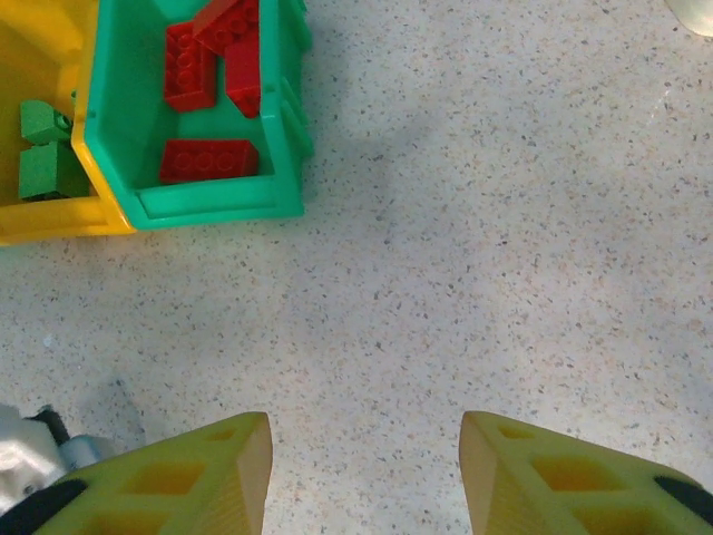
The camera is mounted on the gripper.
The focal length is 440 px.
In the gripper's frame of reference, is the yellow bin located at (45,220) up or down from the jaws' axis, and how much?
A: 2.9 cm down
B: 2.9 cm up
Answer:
A
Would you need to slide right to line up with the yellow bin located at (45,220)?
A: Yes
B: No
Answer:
B
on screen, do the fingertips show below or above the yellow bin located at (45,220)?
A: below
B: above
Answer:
A
